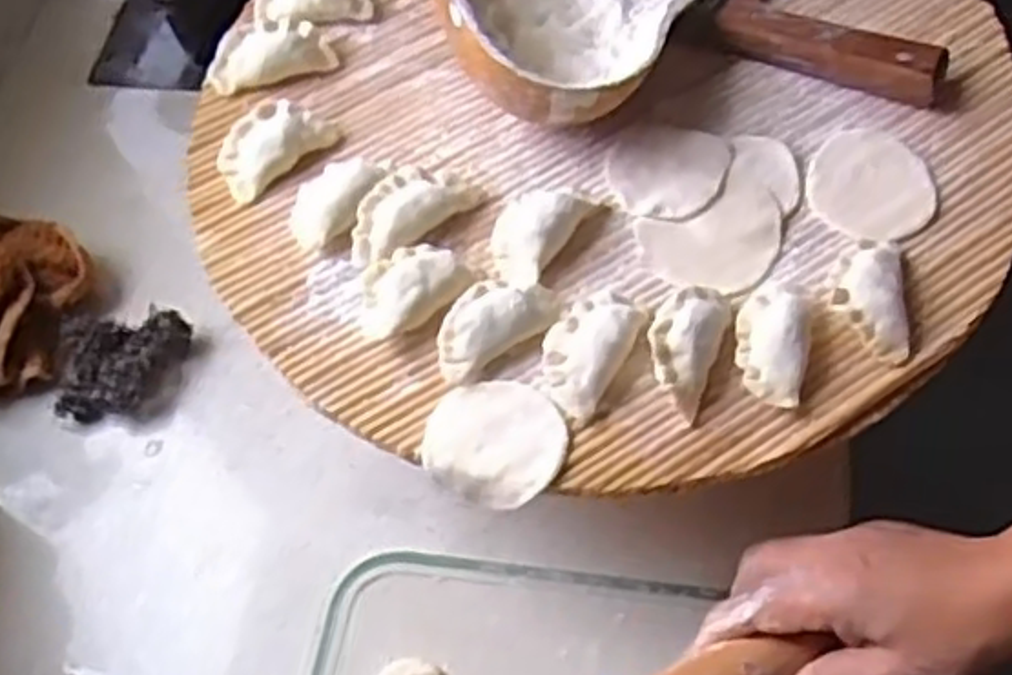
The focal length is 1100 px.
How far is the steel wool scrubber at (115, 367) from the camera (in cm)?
62.2
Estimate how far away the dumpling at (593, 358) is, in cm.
48.4
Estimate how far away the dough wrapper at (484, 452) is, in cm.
46.6
